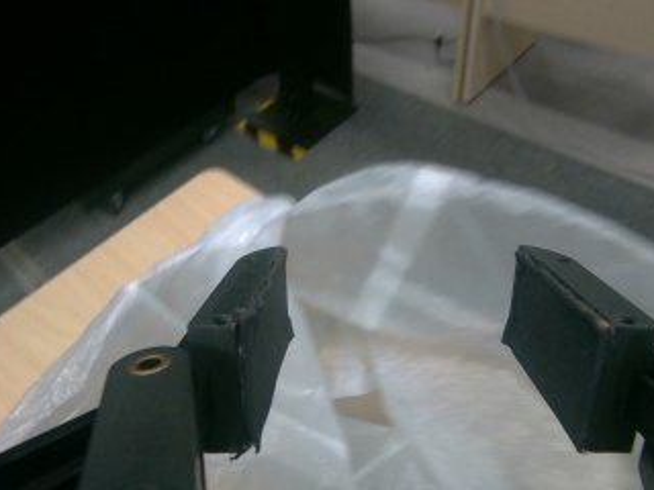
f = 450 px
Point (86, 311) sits 462 mm from the camera.
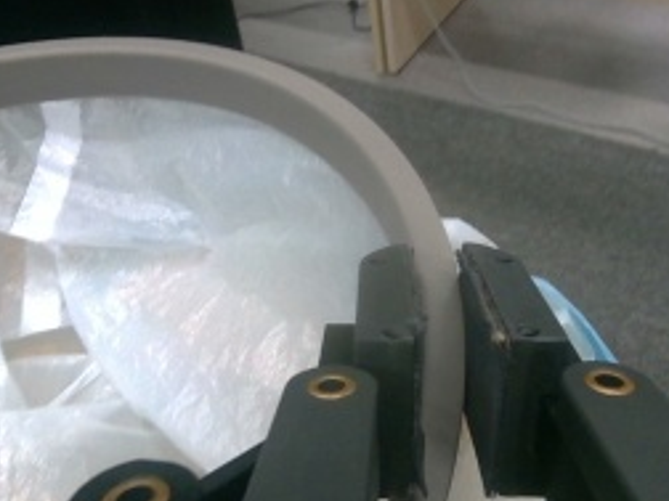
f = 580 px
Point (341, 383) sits 71 mm from the camera.
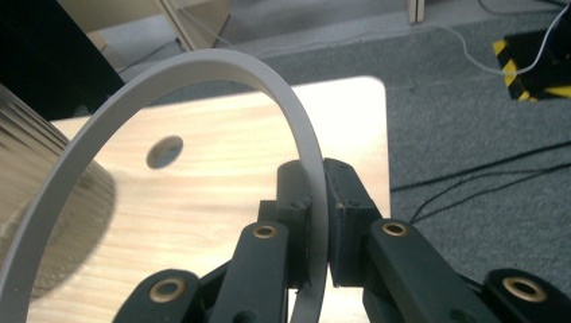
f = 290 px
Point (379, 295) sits 70 mm from the camera.
